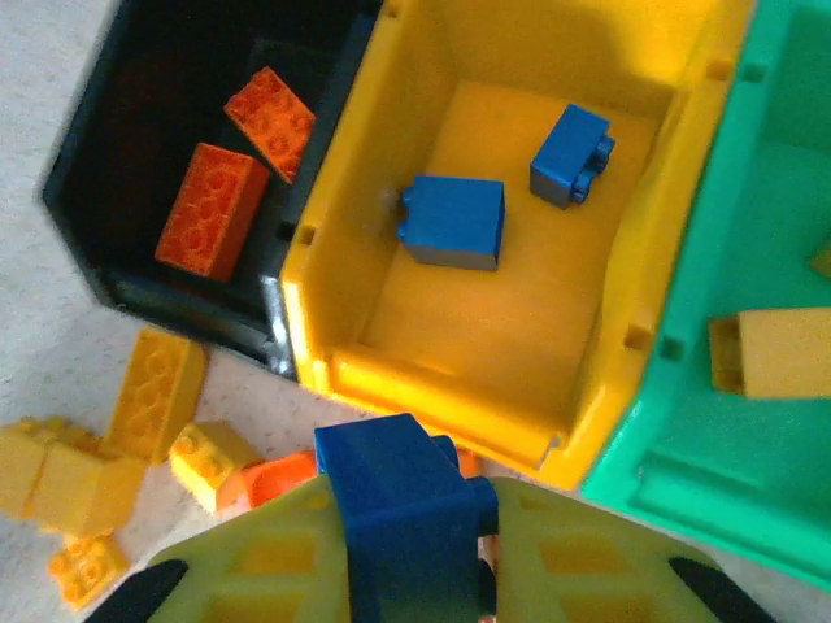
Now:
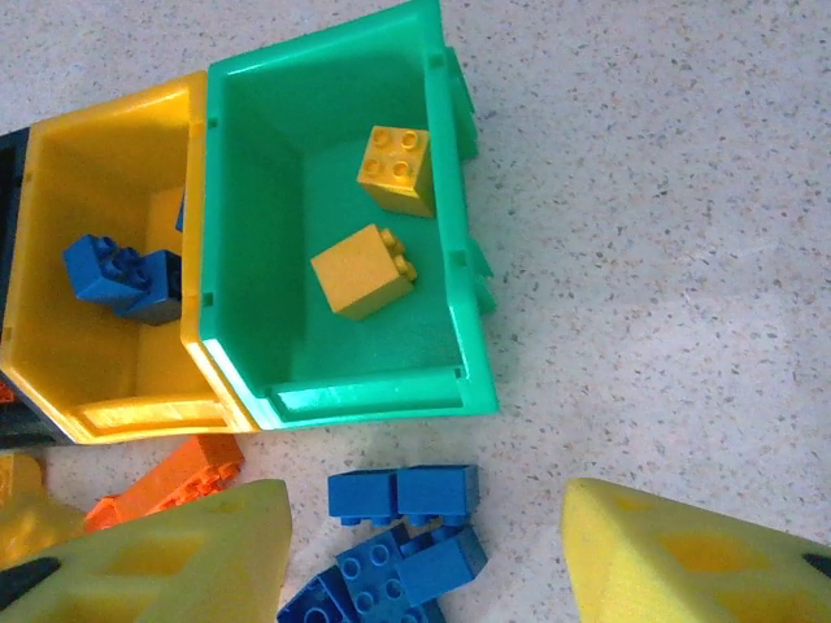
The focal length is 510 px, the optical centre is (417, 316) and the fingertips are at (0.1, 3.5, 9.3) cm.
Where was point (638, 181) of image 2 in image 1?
out of view
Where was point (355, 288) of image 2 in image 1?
[789, 379]
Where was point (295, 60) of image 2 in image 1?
out of view
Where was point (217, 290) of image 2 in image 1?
[692, 341]
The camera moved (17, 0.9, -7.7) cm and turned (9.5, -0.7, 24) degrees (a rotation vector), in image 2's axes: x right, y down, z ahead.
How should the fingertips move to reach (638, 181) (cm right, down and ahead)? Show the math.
Same point in image 1: out of view, so can't triangulate
Estimated depth ~ 25.5 cm
Right of the camera = (x - centre x) * depth / focal length = (638 - 417) * 25.5 / 510 = 11.1 cm
Down from the camera = (y - centre y) * depth / focal length = (181 - 316) * 25.5 / 510 = -6.8 cm
Offset = (right, down, depth) - fingertips = (11.1, -6.8, 25.5) - (0.1, 3.5, 9.3) = (11.0, -10.3, 16.2) cm
Is that point where the fingertips would close? no
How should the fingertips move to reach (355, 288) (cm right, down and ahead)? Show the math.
Same point in image 1: (789, 379)
Lens distortion: small
Corrected for the turn = (789, 379) rotated by (-9.5, 0.7, -24) degrees = (813, 302)
Disparity in x = 813 - 355 = 458 px
Pixels from centre = 813 - 417 = 396 px
Depth = (focal length * move right - pixels from centre * move ahead) / disparity = (510 * 17 - 396 * (-7.7)) / 458 = (8670 - (-3049.2)) / 458 = 11719.2 / 458 = 25.6 cm
Right of the camera = (x - centre x) * depth / focal length = (355 - 417) * 25.6 / 510 = -3.1 cm
Down from the camera = (y - centre y) * depth / focal length = (288 - 316) * 25.6 / 510 = -1.4 cm
Offset = (right, down, depth) - fingertips = (-3.1, -1.4, 25.6) - (0.1, 3.5, 9.3) = (-3.2, -4.9, 16.3) cm
Is that point where the fingertips would close? no
